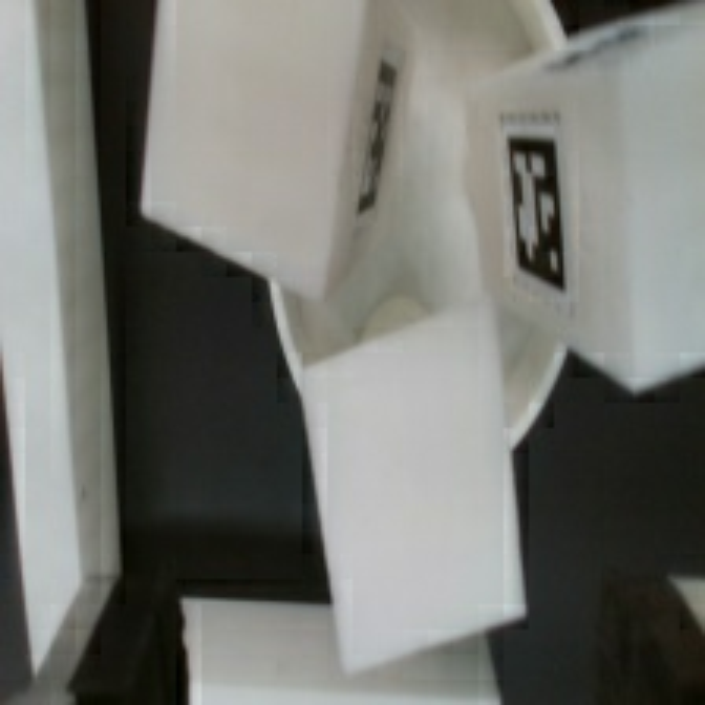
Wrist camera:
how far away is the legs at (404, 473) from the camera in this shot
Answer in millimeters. 91
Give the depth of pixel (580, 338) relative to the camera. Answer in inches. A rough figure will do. 4
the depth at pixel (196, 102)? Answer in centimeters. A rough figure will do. 9
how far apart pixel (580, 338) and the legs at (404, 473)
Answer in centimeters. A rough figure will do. 5
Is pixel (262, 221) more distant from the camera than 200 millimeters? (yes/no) no
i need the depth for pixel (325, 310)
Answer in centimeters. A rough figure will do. 18
